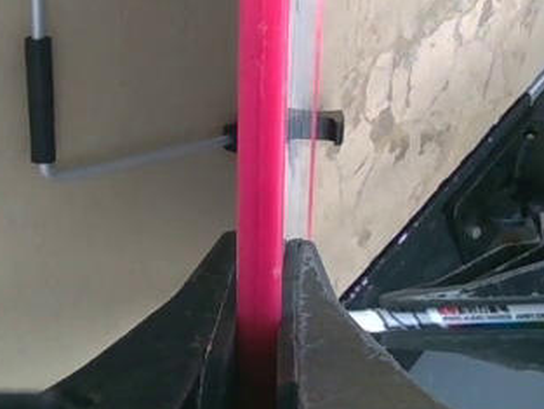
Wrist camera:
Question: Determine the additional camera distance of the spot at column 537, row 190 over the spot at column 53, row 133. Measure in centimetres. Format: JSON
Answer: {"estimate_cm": 25.7}

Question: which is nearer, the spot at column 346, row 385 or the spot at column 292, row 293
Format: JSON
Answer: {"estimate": "spot at column 346, row 385"}

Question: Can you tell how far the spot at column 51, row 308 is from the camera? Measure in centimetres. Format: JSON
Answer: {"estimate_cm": 34.9}

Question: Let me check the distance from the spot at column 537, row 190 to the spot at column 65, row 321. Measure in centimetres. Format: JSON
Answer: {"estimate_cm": 38.0}

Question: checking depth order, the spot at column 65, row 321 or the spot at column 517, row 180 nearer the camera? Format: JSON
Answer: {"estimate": "spot at column 65, row 321"}

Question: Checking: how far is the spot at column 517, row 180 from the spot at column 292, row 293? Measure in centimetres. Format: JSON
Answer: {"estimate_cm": 51.7}

